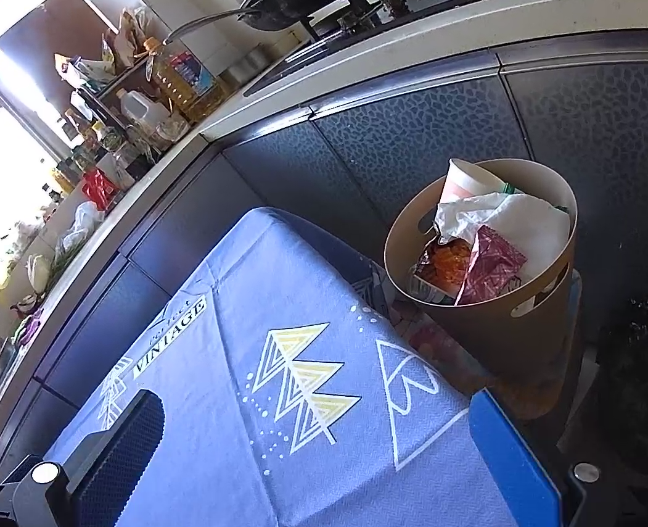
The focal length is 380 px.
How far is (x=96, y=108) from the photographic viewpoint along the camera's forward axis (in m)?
1.046

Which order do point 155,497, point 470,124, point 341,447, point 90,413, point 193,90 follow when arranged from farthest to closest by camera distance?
point 193,90 > point 90,413 > point 470,124 > point 155,497 > point 341,447

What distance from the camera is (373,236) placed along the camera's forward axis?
0.871 metres

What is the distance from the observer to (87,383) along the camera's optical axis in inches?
30.19

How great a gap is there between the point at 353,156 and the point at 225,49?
0.827m

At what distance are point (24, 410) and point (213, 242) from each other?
672 millimetres

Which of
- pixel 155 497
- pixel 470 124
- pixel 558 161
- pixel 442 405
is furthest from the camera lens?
pixel 470 124

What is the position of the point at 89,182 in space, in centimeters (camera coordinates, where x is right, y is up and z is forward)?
(-81.6, 29.6, 112.0)

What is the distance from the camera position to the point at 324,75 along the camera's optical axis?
538 mm

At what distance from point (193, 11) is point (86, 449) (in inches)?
55.90

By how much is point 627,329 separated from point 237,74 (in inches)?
48.74

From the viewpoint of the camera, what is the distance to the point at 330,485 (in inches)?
9.15

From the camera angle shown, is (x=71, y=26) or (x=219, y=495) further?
(x=71, y=26)

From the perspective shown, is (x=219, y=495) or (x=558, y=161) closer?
(x=219, y=495)

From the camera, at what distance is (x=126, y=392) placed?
491mm

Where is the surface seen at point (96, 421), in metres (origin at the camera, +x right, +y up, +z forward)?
(-0.371, -0.253, 0.496)

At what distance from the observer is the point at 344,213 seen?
866mm

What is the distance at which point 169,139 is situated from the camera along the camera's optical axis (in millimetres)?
1069

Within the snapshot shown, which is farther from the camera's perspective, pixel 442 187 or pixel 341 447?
pixel 442 187

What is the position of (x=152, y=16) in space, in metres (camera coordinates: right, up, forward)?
(-0.577, 0.859, 1.002)

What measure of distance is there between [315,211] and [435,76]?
53.6cm

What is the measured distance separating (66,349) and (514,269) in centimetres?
91.4

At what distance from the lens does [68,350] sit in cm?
73.8
